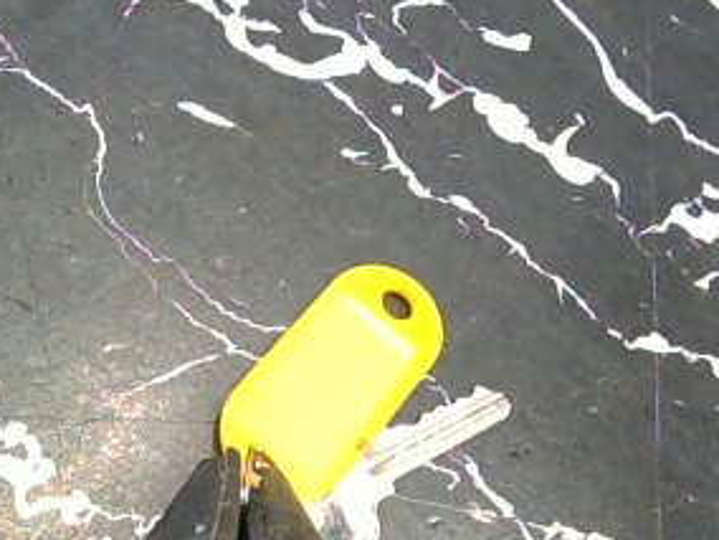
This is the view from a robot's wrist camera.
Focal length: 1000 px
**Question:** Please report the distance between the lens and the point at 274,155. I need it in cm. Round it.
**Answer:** Looks like 18 centimetres.

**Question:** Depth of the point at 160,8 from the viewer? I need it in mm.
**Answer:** About 184 millimetres from the camera.

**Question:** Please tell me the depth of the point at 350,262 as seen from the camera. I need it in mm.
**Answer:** Depth: 176 millimetres.

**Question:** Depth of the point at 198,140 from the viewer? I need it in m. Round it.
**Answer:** Estimated at 0.17 metres.

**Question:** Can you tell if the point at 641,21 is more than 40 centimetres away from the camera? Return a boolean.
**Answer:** False

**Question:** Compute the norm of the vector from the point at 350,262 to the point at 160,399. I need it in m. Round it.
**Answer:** Roughly 0.04 metres in a straight line.

